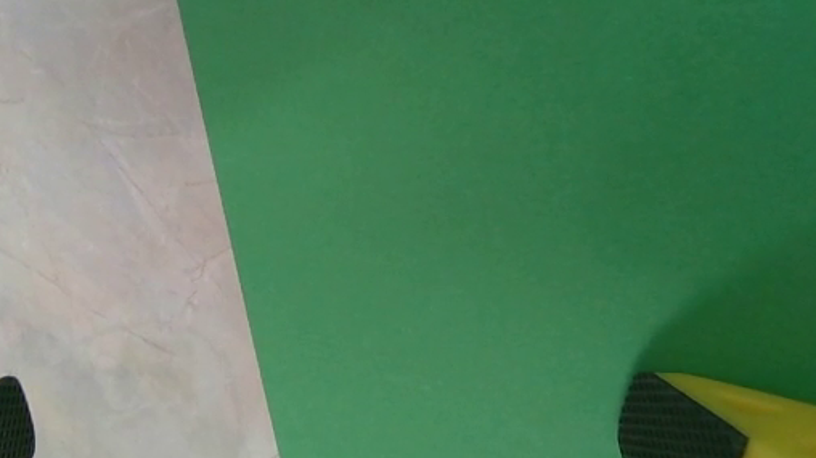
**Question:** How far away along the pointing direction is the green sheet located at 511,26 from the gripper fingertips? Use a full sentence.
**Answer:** The approach-axis offset between the TCP and the green sheet located at 511,26 is 1.6 centimeters.

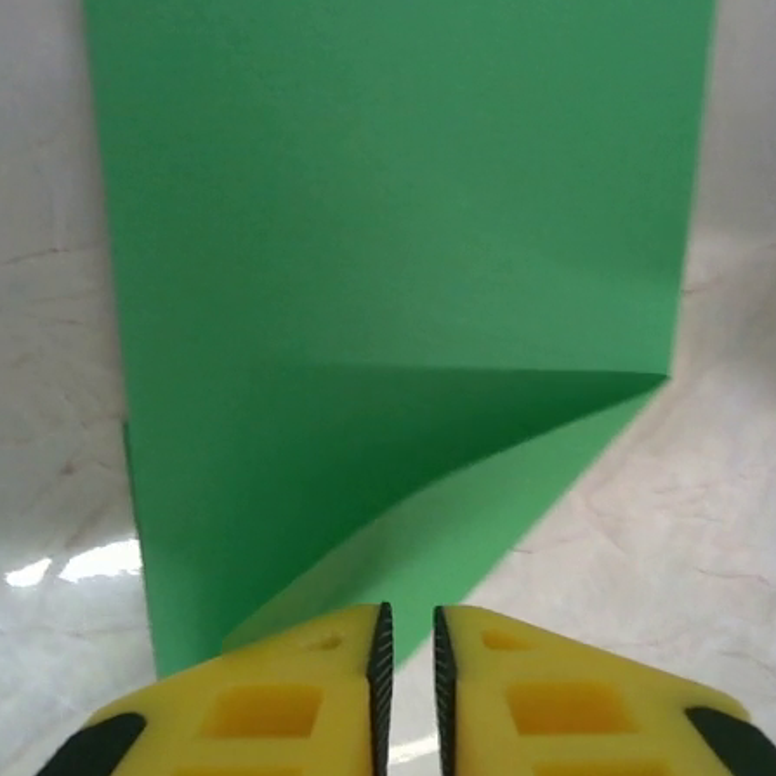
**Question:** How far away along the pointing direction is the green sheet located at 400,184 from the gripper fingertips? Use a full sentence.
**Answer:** The approach-axis offset between the TCP and the green sheet located at 400,184 is 4.2 centimeters.

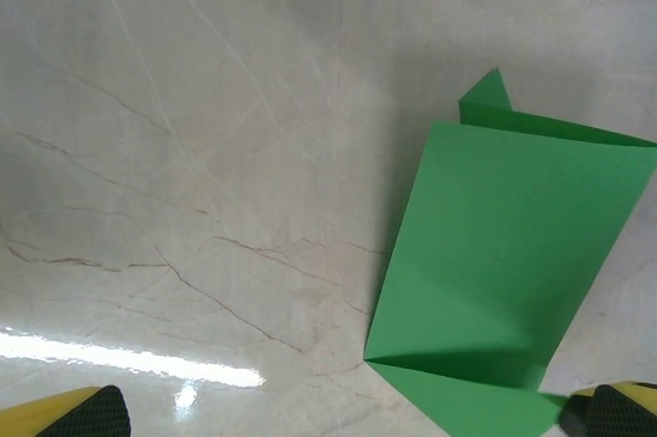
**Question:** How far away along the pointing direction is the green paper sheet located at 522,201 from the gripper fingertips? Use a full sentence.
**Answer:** The approach-axis offset between the TCP and the green paper sheet located at 522,201 is 8.0 centimeters.

